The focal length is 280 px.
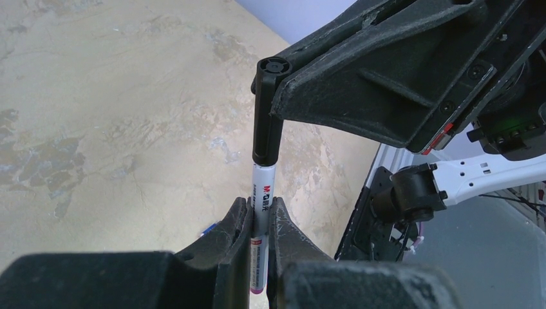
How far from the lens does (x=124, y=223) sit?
0.38 meters

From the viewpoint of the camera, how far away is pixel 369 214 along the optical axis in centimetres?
53.6

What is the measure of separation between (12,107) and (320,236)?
50.2 cm

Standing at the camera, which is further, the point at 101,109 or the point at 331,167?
the point at 331,167

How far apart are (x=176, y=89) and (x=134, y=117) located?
0.09m

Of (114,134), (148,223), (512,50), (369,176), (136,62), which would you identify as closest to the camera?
(512,50)

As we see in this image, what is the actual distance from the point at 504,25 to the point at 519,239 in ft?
2.74

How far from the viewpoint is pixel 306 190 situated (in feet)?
1.70

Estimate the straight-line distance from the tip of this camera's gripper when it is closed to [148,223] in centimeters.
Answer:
30.2

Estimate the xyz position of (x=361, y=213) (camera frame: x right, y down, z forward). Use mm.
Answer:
(163, 108, 533)

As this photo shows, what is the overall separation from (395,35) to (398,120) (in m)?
0.05

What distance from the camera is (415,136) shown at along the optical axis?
0.447 feet

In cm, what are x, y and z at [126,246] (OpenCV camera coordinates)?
(-19.9, 11.8, 36.4)

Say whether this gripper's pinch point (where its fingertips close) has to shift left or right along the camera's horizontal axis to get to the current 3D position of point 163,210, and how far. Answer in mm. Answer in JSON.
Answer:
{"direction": "left", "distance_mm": 157}

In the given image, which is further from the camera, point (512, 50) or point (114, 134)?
point (114, 134)

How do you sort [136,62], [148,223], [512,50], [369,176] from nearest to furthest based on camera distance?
[512,50] < [148,223] < [136,62] < [369,176]

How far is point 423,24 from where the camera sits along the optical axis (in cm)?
10.1

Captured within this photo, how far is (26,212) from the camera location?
13.30 inches

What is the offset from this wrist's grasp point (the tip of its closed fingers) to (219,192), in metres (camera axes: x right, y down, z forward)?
(-0.085, 0.033, 0.299)

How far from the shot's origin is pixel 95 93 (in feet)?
1.43

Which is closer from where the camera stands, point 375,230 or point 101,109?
point 101,109

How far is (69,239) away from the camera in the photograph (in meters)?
0.34

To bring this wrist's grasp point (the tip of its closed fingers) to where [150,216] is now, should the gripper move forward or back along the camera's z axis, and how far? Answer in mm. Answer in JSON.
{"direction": "forward", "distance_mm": 244}

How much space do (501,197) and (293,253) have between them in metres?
0.87

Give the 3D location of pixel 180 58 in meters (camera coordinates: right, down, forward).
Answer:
(-0.185, -0.190, 0.531)

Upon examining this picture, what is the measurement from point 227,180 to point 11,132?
29.8cm

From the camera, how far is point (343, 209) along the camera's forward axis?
1.740 feet
